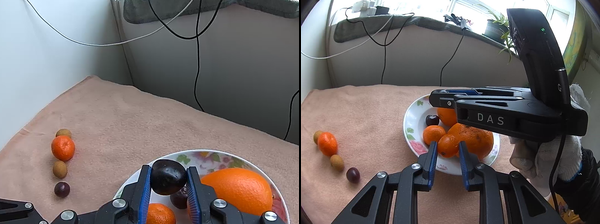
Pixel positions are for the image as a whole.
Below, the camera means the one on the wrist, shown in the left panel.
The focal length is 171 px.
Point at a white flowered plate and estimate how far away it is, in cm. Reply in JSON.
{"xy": [281, 210], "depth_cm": 12.4}
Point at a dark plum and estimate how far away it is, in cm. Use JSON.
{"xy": [168, 180], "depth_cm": 10.8}
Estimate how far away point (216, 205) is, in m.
0.08
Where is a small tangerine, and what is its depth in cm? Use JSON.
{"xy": [158, 220], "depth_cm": 13.5}
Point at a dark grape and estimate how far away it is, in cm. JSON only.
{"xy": [61, 189], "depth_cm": 19.2}
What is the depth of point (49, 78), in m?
0.34
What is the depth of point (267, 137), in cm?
22.3
